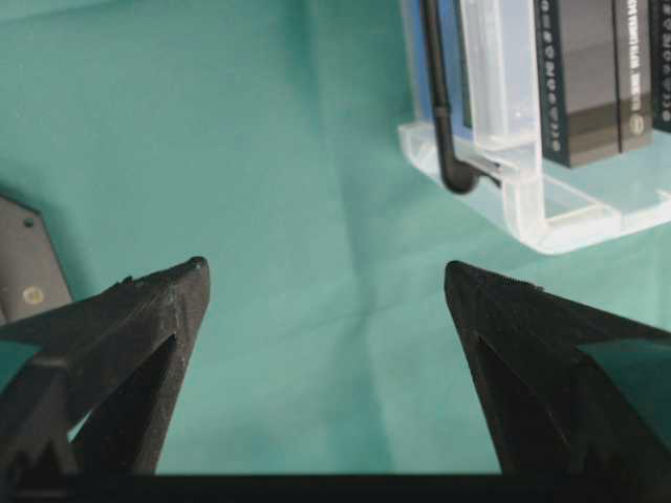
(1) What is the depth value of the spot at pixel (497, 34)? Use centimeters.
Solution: Roughly 27 cm.
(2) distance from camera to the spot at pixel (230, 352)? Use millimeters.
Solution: Roughly 470 mm.
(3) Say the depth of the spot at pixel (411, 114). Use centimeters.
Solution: Roughly 45 cm.
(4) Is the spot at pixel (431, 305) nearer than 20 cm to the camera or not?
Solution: No.
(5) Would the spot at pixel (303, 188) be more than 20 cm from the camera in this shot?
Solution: Yes.
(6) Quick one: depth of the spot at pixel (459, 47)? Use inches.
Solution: Roughly 14 in.
